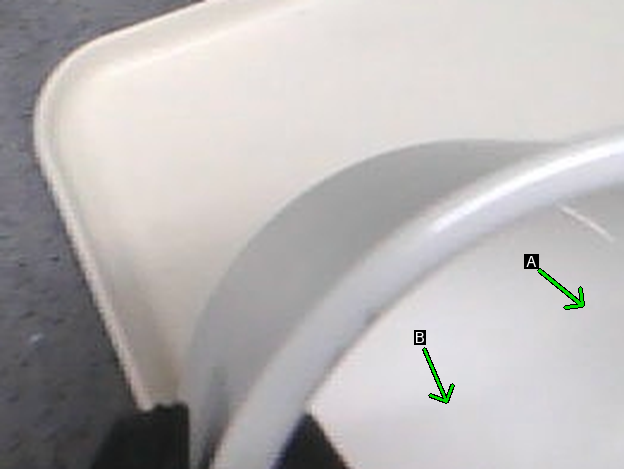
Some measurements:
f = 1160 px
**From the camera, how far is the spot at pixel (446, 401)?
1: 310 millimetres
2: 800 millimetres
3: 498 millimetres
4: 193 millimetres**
4

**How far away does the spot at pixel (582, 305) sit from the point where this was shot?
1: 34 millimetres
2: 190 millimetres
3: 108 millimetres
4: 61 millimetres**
2

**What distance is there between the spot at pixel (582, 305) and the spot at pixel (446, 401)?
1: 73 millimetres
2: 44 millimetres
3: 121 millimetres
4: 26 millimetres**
4

